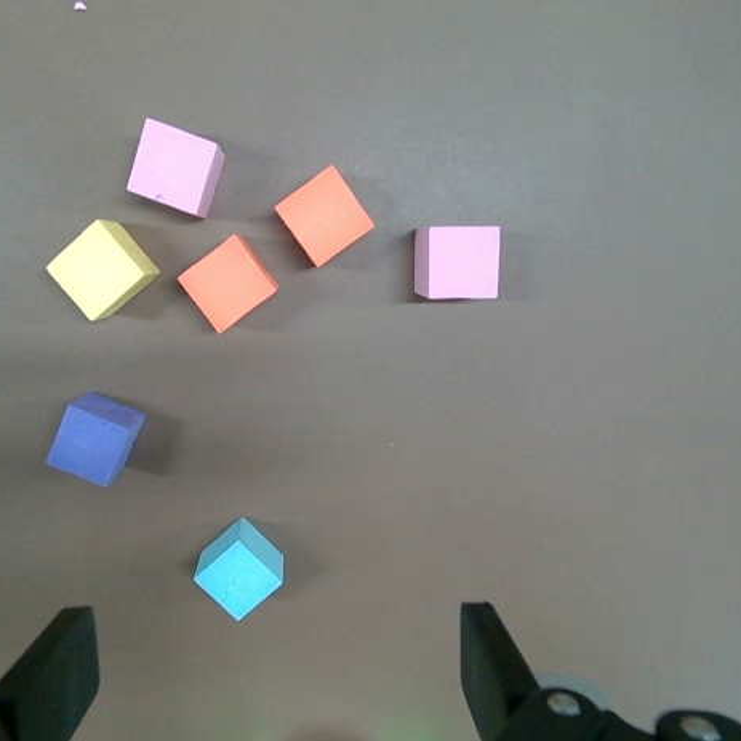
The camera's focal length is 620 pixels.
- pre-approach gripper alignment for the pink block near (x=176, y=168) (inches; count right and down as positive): -4.0, -7.7
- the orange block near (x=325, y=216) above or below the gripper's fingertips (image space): above
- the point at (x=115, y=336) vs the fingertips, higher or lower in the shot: higher
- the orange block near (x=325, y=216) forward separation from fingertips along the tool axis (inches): 14.7
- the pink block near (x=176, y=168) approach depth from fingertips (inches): 14.3
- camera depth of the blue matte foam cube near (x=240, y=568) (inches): 22.8
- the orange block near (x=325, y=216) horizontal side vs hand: right
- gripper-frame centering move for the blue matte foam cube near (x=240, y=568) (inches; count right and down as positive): -2.3, 6.2
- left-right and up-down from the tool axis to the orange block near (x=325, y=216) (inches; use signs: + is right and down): 0.7, -6.3
